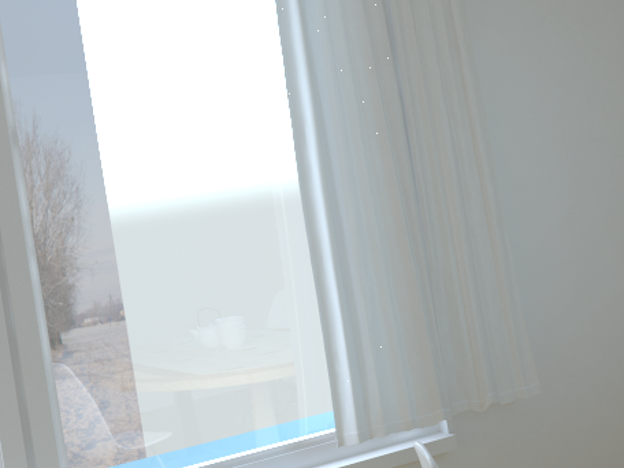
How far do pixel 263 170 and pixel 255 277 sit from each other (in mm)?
357

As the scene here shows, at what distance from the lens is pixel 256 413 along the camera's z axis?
4048mm

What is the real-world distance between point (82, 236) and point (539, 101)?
1.73 metres

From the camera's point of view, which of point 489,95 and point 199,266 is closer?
point 199,266

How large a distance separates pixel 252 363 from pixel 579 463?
1318 mm

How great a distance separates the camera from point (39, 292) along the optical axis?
377cm

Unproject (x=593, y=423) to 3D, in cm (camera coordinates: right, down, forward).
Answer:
(105, 71, 448)

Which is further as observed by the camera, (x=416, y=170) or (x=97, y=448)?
(x=416, y=170)

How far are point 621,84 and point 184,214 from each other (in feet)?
5.92

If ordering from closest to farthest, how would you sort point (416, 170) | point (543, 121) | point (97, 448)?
1. point (97, 448)
2. point (416, 170)
3. point (543, 121)

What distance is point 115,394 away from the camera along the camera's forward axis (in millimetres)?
3868

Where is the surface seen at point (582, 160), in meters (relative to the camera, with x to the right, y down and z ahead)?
(1.02, -0.28, 4.51)

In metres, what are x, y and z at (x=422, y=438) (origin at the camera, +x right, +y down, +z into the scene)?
(0.38, 0.71, 4.22)

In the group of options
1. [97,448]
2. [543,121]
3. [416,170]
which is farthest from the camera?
[543,121]

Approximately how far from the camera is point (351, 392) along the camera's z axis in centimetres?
398

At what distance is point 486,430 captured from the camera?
4.29 m

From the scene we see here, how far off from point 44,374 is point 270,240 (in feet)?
2.73

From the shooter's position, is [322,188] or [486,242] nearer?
[322,188]

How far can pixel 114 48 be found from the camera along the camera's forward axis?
391 centimetres

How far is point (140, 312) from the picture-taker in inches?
154

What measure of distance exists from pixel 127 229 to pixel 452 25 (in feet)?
4.36

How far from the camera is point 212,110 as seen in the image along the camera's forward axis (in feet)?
13.2

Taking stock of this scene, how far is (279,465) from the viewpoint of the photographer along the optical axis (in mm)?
4038
